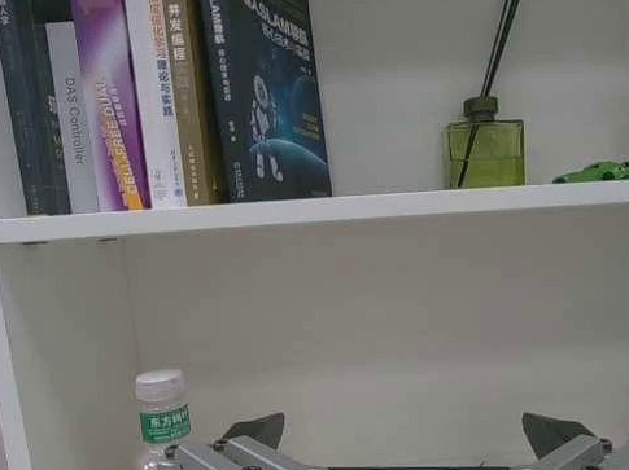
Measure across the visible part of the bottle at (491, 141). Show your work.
Physical span ≈ 9.0 cm
Endpoints: (447, 143), (523, 140)
Span in the image = √((523 − 447)² + (143 − 140)²) = 76 px
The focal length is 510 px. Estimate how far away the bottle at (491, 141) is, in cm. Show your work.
Distance from the camera = focal length × physical span / span in the image = 510 × 9.0 / 76 = 60.4 cm
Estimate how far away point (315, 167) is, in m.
0.574
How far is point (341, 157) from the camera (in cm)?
62.2
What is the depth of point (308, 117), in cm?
56.7
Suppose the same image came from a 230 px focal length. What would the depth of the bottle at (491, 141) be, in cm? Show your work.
Distance from the camera = focal length × physical span / span in the image = 230 × 9.0 / 76 = 27.2 cm
